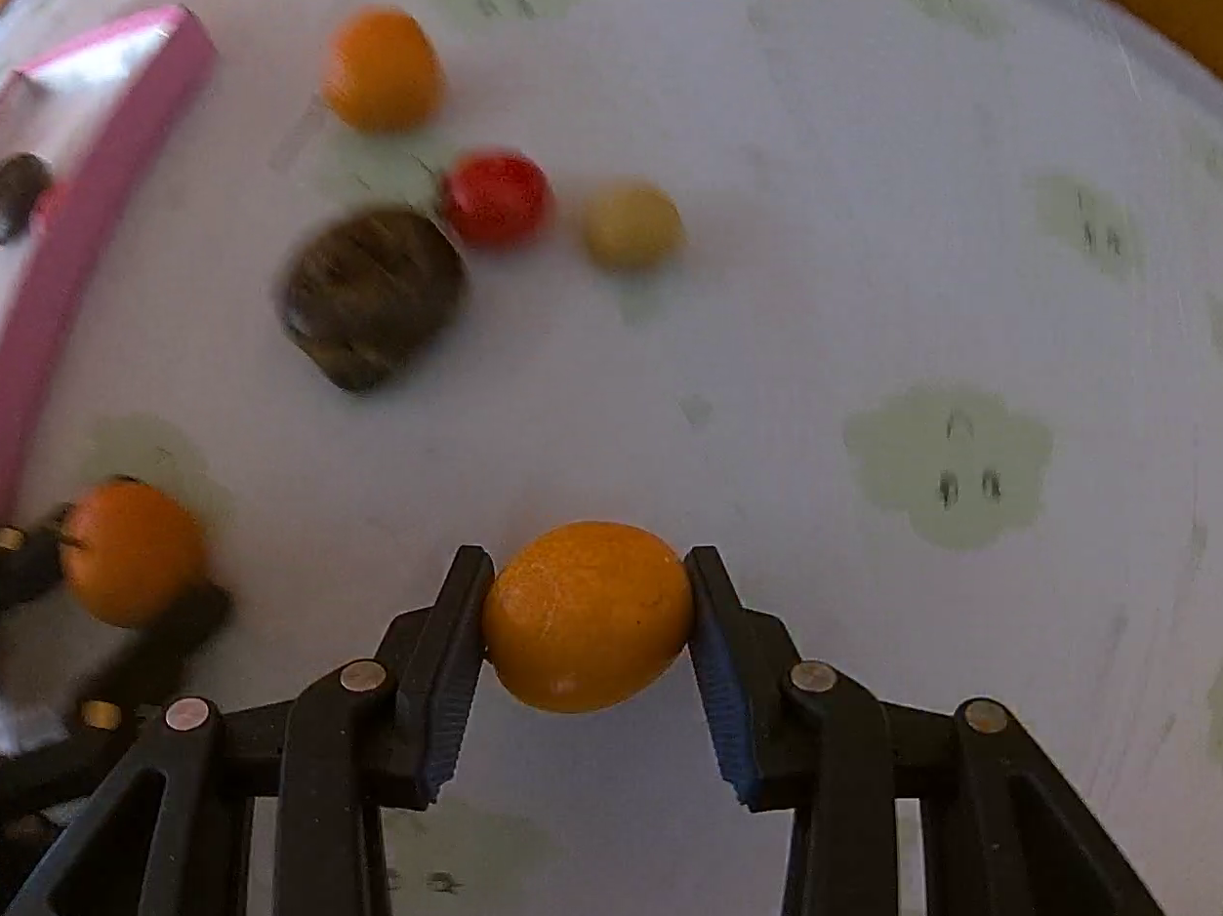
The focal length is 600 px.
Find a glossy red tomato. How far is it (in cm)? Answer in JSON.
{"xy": [492, 194], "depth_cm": 14.4}
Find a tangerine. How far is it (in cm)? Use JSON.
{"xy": [135, 550], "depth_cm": 11.4}
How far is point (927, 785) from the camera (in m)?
0.060
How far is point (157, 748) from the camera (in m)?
0.052
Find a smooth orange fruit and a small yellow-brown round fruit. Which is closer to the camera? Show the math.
Smooth orange fruit: at (590, 613), depth: about 9.5 cm
Small yellow-brown round fruit: at (633, 229), depth: about 14.2 cm
Comparison: 9.5 < 14.2
Closer to the camera: smooth orange fruit
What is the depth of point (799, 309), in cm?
15.1
